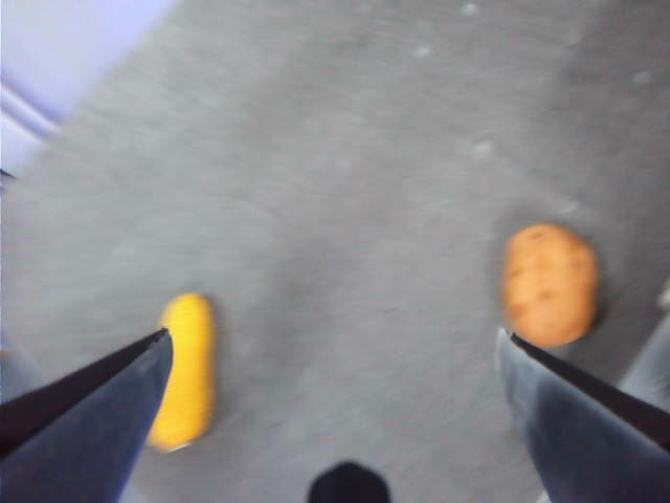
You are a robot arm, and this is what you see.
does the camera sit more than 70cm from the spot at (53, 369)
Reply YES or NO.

NO

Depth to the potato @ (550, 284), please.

Approximately 33.2cm

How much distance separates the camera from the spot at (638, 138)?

Approximately 39.8cm

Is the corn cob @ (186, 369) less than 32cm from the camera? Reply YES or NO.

NO

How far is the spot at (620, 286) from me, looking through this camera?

Approximately 36.1cm

